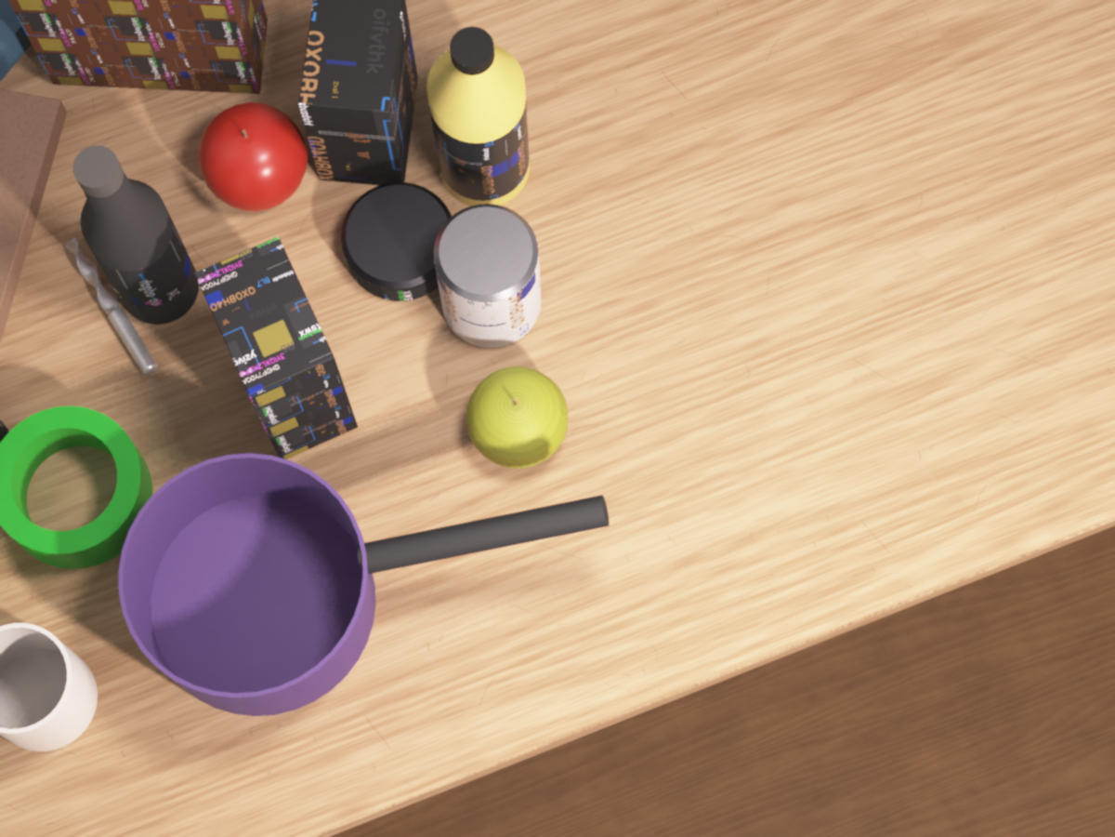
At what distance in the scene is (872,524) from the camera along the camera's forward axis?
64.42 inches

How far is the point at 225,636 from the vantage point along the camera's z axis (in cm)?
161.4

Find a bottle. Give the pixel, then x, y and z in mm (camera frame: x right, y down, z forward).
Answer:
(134, 240), at (-290, -122, 1541)

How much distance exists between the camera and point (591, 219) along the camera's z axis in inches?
67.17

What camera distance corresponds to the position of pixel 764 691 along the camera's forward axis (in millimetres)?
2537

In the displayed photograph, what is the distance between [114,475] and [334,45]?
35.3cm

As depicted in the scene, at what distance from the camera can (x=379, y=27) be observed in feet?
5.249

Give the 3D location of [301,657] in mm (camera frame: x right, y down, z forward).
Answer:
(-183, 170, 1609)

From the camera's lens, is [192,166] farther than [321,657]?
Yes

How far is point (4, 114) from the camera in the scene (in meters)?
1.709

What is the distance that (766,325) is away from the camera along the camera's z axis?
1681 millimetres

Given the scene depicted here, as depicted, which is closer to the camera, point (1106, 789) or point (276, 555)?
point (276, 555)

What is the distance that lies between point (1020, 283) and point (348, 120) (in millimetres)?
515

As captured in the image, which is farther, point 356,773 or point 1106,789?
point 1106,789

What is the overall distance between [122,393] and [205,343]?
0.072 m

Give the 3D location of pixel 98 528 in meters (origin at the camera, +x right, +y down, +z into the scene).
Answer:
(-0.324, 0.078, 1.592)

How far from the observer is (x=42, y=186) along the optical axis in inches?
67.28

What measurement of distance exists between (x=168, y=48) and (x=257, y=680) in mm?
471
